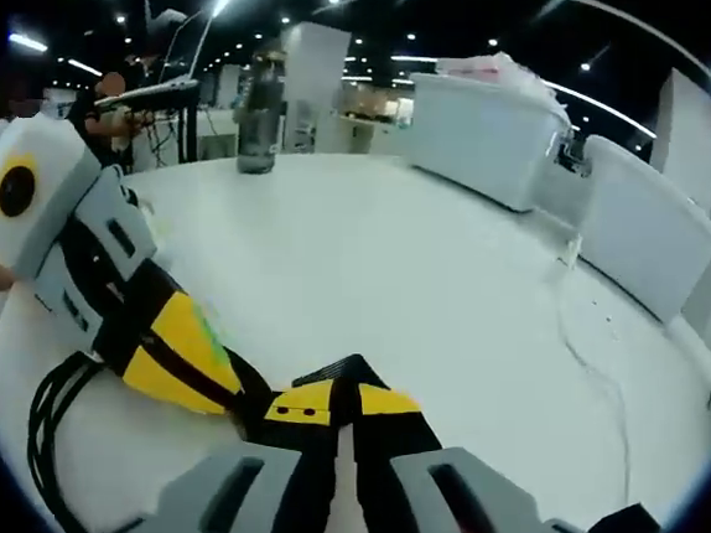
| deeper of the dark bottle near <258, 114> and the black Velcro strap near <348, 368> | dark bottle |
| the spot at pixel <442, 438> distance to camera (cm) | 11.1 |
| the spot at pixel <284, 234> vs the spot at pixel <229, 200> nearer camera | spot at pixel <284, 234> |
| depth at the spot at pixel <349, 462> (cm) | 9.6 |
| camera depth of the spot at pixel <271, 101> (cm) | 35.3 |
